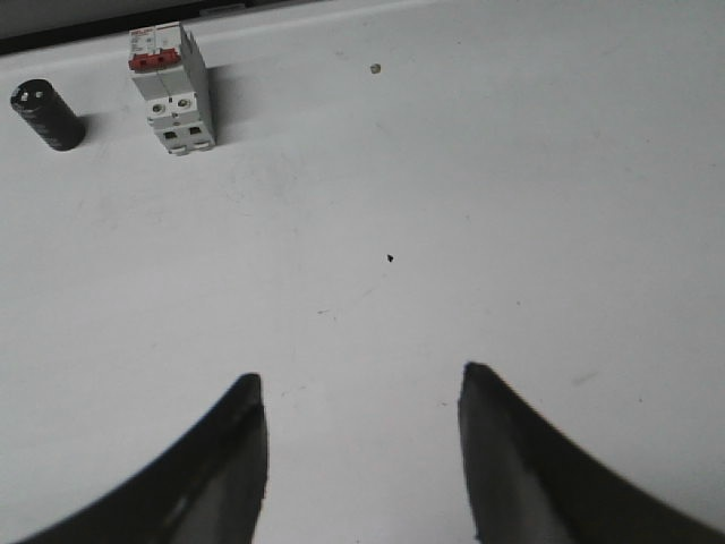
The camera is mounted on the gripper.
Along the viewing direction, how far away is the point at (390, 65)? Round it. Reply in plain English. Answer: From the lens, the point at (390, 65) is about 0.45 meters away.
Does the point at (356, 221) or the point at (136, 110) sit farther from the camera? Reply in plain English. Answer: As for the point at (356, 221) and the point at (136, 110), the farther away is the point at (136, 110).
Tell me if the point at (28, 34) is farther away than the point at (263, 256). True or false? Answer: True
nearer the camera? the point at (300, 312) or the point at (128, 495)
Reply in plain English. Answer: Depth-wise, of the point at (300, 312) and the point at (128, 495), the nearer is the point at (128, 495).
